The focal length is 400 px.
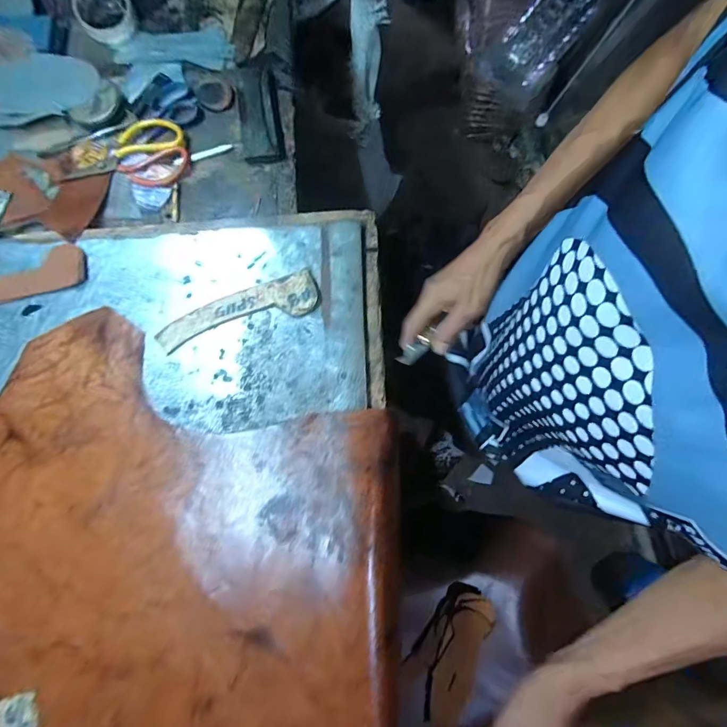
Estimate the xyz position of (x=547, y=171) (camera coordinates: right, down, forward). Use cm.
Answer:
(17.4, -18.2, 38.1)

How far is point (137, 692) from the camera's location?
1.464ft

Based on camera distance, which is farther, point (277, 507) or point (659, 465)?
point (277, 507)

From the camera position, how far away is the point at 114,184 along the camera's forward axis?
0.575 meters

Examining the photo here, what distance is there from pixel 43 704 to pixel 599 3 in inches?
78.08

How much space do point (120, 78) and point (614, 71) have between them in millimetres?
1548

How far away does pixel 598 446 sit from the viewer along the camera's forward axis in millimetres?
265

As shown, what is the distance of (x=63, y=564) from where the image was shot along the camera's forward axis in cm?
47.3

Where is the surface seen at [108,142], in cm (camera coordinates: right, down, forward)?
(-37.4, -32.4, 58.9)

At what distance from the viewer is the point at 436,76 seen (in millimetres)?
1691

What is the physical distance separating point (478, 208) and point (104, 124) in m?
1.335

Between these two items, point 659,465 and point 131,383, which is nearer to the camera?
point 659,465

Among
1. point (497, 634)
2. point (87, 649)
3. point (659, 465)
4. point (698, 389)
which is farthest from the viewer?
point (497, 634)

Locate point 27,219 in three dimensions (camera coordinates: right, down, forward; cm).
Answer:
(-47.0, -20.2, 56.3)

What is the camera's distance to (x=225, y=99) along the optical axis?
1.971 feet

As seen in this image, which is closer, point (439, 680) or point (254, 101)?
point (254, 101)

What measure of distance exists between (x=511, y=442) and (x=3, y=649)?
0.620 m

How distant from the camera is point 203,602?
18.29 inches

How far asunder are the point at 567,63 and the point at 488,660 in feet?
5.612

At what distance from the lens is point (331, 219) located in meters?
0.532

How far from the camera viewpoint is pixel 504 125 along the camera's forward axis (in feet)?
4.787

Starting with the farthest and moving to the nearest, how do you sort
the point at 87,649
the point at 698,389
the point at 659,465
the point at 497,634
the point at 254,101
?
the point at 497,634 > the point at 254,101 > the point at 87,649 > the point at 659,465 > the point at 698,389

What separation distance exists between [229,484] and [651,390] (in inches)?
17.25
